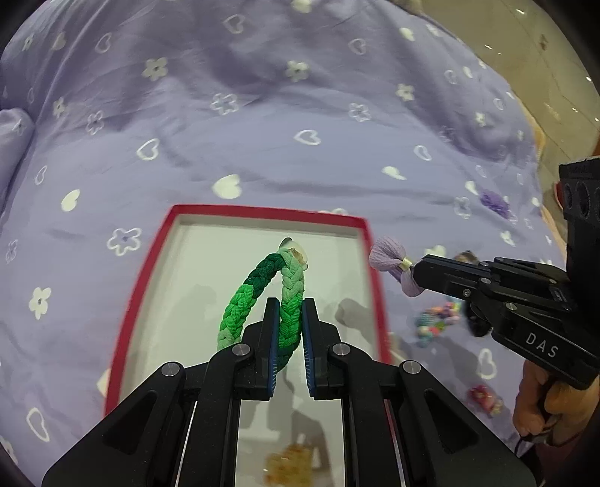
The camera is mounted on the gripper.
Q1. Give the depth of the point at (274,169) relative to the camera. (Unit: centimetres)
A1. 29.4 centimeters.

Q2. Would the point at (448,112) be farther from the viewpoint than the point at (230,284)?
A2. Yes.

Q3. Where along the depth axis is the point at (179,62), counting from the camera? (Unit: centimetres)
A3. It's 25.0 centimeters away.

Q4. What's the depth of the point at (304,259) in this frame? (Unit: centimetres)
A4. Its depth is about 14.2 centimeters.

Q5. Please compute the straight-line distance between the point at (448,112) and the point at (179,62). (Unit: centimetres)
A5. The distance is about 55.8 centimeters.

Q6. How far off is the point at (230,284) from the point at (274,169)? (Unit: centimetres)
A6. Straight line: 16.5 centimeters.

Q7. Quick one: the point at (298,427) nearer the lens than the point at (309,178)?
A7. Yes.

